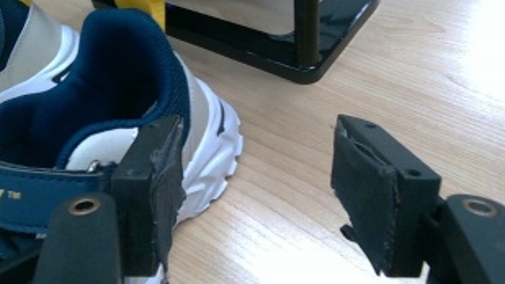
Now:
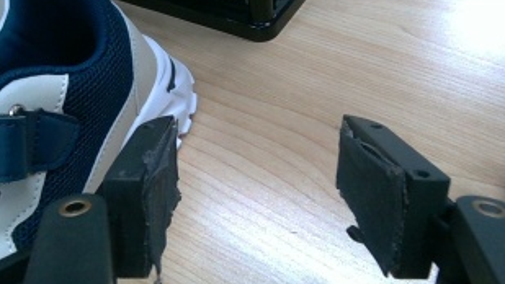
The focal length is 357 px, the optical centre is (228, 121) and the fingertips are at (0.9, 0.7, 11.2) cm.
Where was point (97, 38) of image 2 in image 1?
[161, 90]
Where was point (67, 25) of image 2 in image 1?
[130, 72]
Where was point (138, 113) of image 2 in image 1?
[191, 158]
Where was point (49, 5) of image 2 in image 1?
[116, 54]
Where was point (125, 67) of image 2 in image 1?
[184, 117]
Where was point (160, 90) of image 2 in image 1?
[211, 135]
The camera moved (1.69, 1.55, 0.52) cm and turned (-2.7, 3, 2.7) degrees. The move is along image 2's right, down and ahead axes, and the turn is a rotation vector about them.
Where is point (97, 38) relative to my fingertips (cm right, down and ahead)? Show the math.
Match in image 1: (161, 90)
Lens distortion: small
Corrected for the turn = (161, 90) rotated by (2.7, -3, -2.7) degrees = (139, 76)
Parallax in x = 139 - 97 = 42 px
Pixels from centre = 139 - 228 = -89 px
Depth = (focal length * move right - pixels from centre * move ahead) / parallax = (357 * 1.69 - (-89) * 0.52) / 42 = (603.33 - (-46.28)) / 42 = 649.61 / 42 = 15.5 cm
Right of the camera = (x - centre x) * depth / focal length = (97 - 228) * 15.5 / 357 = -5.7 cm
Down from the camera = (y - centre y) * depth / focal length = (38 - 121) * 15.5 / 357 = -3.6 cm
Offset = (right, down, depth) - fingertips = (-5.7, -3.6, 15.5) - (0.9, 0.7, 11.2) = (-6.6, -4.3, 4.3) cm
Between the fingers? no
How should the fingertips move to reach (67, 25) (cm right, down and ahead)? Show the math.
Match in image 1: (130, 72)
Lens distortion: small
Corrected for the turn = (130, 72) rotated by (2.7, -3, -2.7) degrees = (106, 59)
Parallax in x = 106 - 67 = 39 px
Pixels from centre = 106 - 228 = -122 px
Depth = (focal length * move right - pixels from centre * move ahead) / parallax = (357 * 1.69 - (-122) * 0.52) / 39 = (603.33 - (-63.44)) / 39 = 666.77 / 39 = 17.1 cm
Right of the camera = (x - centre x) * depth / focal length = (67 - 228) * 17.1 / 357 = -7.7 cm
Down from the camera = (y - centre y) * depth / focal length = (25 - 121) * 17.1 / 357 = -4.6 cm
Offset = (right, down, depth) - fingertips = (-7.7, -4.6, 17.1) - (0.9, 0.7, 11.2) = (-8.6, -5.3, 5.9) cm
Between the fingers? no
